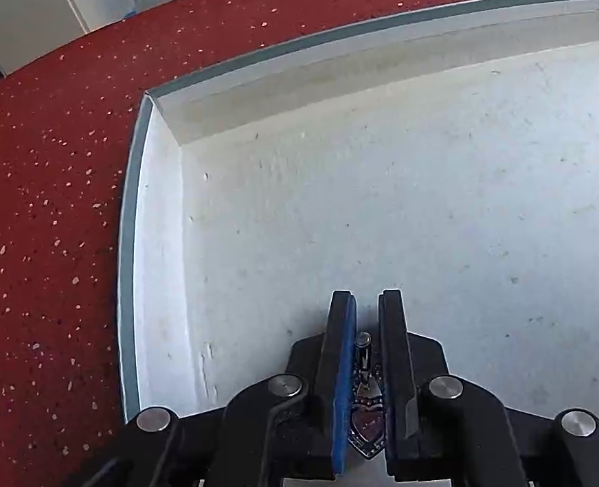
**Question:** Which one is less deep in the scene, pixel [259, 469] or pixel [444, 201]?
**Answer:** pixel [259, 469]

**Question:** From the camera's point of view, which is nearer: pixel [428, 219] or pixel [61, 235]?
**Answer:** pixel [428, 219]

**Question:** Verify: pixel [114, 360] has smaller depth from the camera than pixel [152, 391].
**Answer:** no

